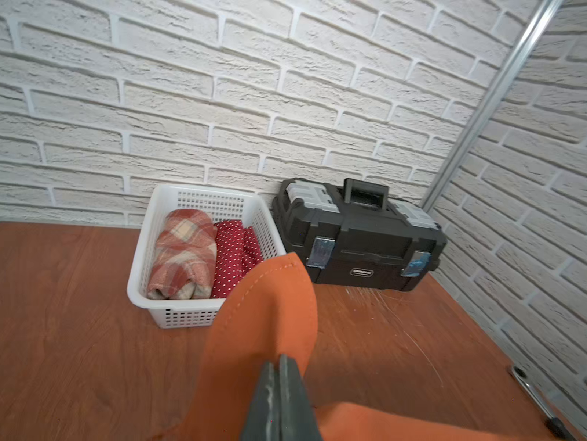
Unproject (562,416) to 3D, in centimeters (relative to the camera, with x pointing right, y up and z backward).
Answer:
(54.0, -36.9, -51.7)

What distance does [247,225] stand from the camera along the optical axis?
0.68m

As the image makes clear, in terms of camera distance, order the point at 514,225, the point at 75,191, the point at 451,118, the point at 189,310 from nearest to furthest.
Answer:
the point at 189,310 → the point at 75,191 → the point at 514,225 → the point at 451,118

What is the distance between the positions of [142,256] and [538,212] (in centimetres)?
87.2

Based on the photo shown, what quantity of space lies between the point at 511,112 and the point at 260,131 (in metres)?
0.68

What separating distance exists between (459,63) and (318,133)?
1.294 feet

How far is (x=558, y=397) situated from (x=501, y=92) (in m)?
0.70

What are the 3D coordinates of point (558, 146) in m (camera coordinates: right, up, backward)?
(0.614, 0.161, -0.612)

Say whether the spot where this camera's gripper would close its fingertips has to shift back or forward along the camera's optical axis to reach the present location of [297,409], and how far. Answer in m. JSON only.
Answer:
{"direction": "back", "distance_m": 0.028}

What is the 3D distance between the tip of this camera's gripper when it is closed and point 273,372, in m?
0.01

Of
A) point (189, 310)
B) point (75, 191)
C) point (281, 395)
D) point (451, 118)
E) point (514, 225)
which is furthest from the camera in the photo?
point (451, 118)

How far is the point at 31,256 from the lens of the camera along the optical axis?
44.4 cm

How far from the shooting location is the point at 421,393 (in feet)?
1.51

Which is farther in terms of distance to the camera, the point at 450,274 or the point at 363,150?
the point at 450,274

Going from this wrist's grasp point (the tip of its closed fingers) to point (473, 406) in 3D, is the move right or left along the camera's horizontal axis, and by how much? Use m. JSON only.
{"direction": "right", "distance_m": 0.340}

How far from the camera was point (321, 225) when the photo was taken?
512mm

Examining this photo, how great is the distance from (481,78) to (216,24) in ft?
2.26

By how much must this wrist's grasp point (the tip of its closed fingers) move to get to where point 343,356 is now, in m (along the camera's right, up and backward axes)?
(0.100, -0.190, -0.377)

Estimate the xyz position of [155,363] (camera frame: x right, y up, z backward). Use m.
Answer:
(-0.214, -0.207, -0.365)

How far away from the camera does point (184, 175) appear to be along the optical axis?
58.4 centimetres

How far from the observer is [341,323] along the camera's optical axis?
1.752 feet

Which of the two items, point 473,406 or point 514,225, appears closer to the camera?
point 473,406

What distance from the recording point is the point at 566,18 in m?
0.62

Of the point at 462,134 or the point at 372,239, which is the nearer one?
the point at 372,239

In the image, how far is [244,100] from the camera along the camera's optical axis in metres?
0.54

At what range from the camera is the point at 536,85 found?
25.98 inches

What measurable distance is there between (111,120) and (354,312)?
0.65 meters
